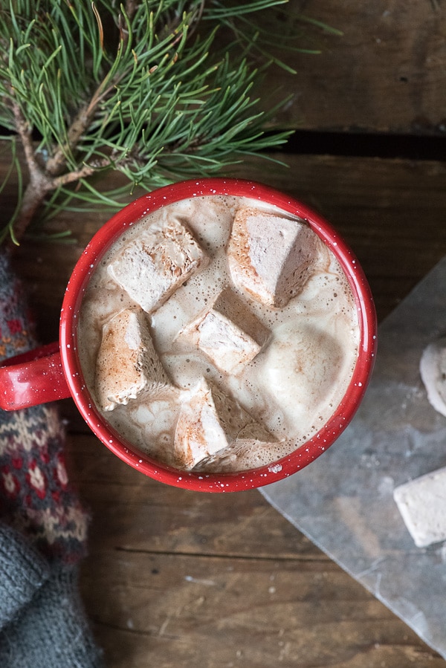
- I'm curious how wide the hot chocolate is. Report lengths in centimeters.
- 7.7 cm, roughly.
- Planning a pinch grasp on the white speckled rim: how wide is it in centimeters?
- I'd put it at 8.5 cm.
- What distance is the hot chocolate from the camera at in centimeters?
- Roughly 26.9 cm.
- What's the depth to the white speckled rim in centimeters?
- It's about 27.4 cm away.
